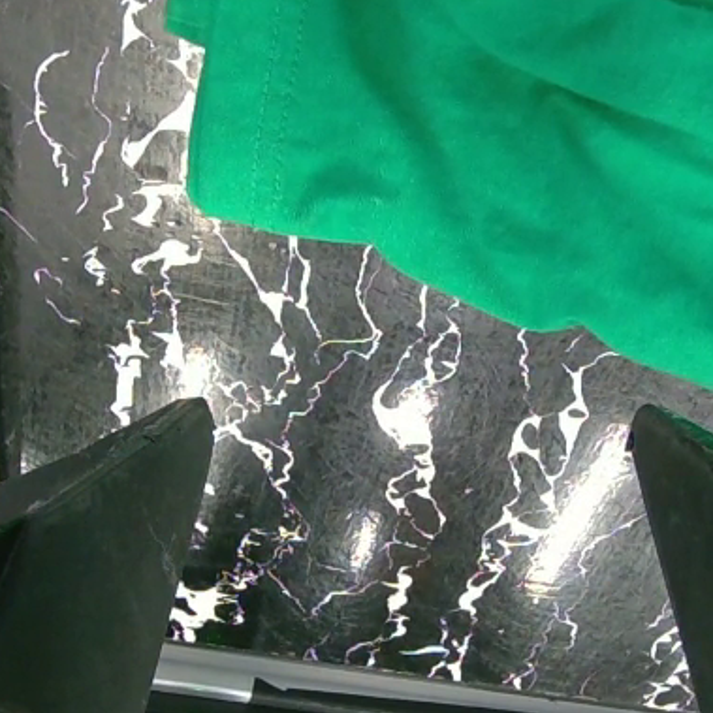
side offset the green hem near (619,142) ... 5 centimeters to the right.
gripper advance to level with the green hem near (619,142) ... 8 centimeters.
